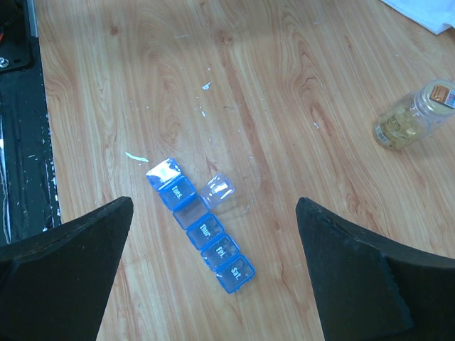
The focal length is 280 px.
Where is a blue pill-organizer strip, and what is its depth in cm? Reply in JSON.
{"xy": [220, 252], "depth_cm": 31.1}
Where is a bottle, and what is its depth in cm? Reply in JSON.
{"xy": [424, 109], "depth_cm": 27.8}
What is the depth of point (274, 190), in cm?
35.0
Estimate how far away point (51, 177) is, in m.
0.36
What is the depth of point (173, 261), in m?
0.33
